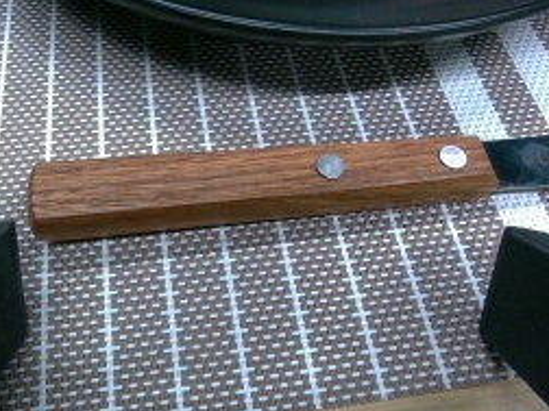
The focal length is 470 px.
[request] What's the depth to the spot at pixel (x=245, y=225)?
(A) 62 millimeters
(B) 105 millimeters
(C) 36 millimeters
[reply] B
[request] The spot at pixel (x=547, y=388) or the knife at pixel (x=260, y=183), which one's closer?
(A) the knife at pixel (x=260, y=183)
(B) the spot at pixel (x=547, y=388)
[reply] B
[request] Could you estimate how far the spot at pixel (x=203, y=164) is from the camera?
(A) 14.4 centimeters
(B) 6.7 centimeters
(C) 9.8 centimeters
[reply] C
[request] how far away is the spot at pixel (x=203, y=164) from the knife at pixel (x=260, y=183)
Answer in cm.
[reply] 1.3 centimeters
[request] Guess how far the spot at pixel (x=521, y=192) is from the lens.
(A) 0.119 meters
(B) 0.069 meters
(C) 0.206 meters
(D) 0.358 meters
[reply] A
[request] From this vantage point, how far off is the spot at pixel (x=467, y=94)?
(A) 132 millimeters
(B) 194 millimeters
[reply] A
